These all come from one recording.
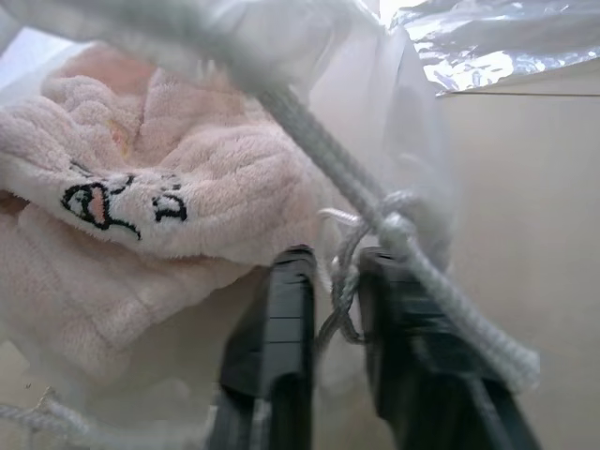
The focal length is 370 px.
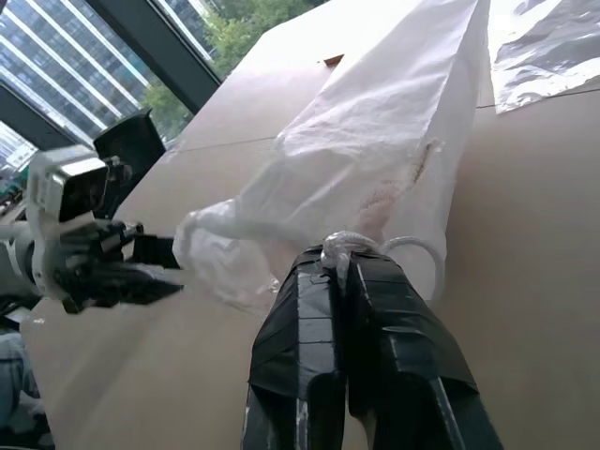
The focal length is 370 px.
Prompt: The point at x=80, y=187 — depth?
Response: 25 centimetres

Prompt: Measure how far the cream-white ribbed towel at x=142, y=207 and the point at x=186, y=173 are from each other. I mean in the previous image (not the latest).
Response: 2 centimetres

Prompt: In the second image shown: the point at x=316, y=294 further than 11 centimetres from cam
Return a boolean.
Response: false

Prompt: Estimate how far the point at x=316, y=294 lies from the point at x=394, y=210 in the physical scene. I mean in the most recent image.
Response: 6 centimetres

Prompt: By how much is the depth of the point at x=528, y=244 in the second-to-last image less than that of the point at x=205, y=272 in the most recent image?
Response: 5 centimetres

